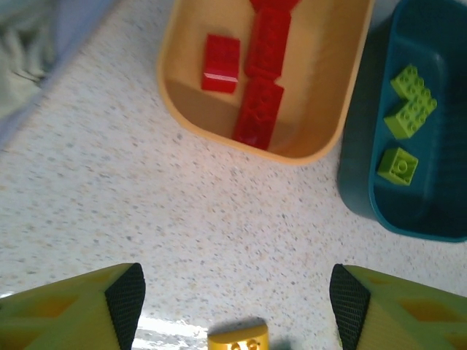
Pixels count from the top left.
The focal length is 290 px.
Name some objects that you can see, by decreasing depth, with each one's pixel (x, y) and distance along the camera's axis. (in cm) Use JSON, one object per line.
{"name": "green toy block", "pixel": [406, 84], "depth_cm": 33.3}
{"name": "teal plastic bin", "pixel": [430, 35], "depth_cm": 32.4}
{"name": "green toy block", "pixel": [406, 122], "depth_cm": 32.3}
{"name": "green toy block", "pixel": [397, 165], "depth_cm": 31.8}
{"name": "orange plastic bin", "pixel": [327, 38], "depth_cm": 29.9}
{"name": "red toy block", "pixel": [255, 127], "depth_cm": 26.9}
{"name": "red toy block", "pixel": [268, 41], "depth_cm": 26.9}
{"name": "red toy block", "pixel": [220, 71], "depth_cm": 25.9}

